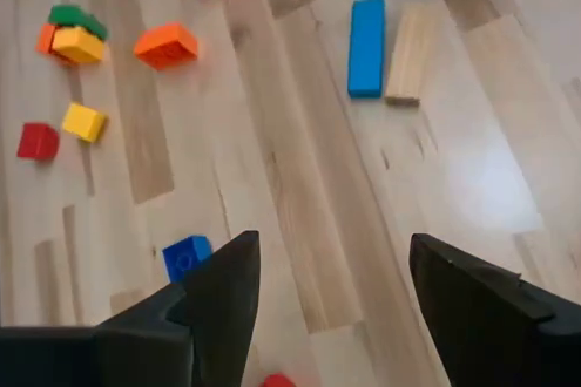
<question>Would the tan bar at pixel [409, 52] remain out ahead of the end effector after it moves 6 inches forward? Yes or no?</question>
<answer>yes</answer>
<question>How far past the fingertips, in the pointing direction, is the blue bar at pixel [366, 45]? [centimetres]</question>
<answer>About 21.6 centimetres, forward only.</answer>
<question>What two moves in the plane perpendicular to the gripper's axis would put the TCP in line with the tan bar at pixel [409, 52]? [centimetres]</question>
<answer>The in-plane displacement from the gripper axis to the tan bar at pixel [409, 52] amounts to 7.0 centimetres right and 4.8 centimetres up.</answer>
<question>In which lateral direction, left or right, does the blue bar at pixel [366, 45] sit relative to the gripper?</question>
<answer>The blue bar at pixel [366, 45]? right.</answer>
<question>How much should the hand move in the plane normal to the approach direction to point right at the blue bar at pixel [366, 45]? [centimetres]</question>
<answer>In the tool frame, pointing the fingers straight at the blue bar at pixel [366, 45] calls for a shift of 3.8 centimetres right and 5.3 centimetres up.</answer>
